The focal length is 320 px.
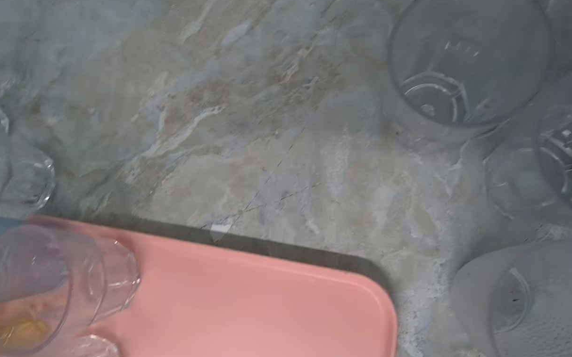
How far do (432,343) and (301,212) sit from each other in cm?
13.8

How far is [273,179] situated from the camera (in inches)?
11.34

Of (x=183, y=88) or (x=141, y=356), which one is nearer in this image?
(x=141, y=356)

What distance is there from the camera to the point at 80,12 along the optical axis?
352 millimetres

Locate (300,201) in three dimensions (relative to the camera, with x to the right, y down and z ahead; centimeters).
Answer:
(1.1, 2.0, 28.1)

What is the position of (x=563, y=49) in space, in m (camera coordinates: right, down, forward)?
(0.219, -0.094, 0.283)

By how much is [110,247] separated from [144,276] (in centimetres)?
4.2

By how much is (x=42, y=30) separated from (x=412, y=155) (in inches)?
16.41

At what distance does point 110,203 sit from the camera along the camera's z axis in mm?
303

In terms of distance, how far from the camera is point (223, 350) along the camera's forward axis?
0.858ft

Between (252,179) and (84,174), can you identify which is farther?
(84,174)

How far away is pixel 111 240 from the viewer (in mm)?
279

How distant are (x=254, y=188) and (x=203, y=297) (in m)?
0.103

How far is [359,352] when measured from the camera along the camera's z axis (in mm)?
248

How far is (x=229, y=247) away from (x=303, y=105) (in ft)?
0.452

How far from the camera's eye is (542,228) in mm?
256

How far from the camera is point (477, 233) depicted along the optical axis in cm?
26.0

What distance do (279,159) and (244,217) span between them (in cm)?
5.9

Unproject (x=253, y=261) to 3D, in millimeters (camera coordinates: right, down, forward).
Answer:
(-29, 69, 272)

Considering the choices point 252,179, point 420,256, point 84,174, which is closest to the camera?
point 420,256

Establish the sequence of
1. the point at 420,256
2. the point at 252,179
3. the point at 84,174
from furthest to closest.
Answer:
the point at 84,174
the point at 252,179
the point at 420,256

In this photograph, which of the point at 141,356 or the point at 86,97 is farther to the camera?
the point at 86,97

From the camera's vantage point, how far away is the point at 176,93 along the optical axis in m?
0.317
